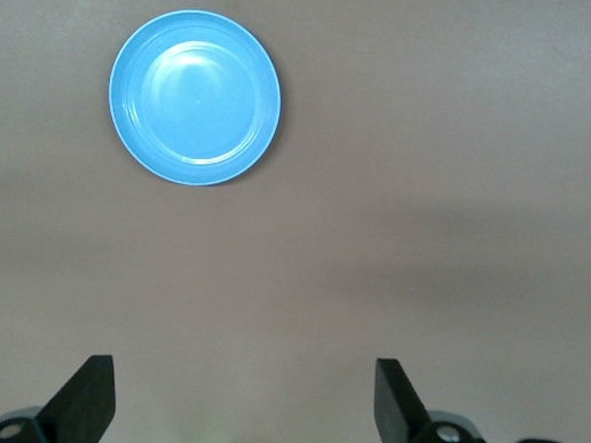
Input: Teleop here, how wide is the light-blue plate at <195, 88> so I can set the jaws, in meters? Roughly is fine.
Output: 0.20 meters
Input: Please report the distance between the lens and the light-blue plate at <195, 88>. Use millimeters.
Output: 525 millimeters
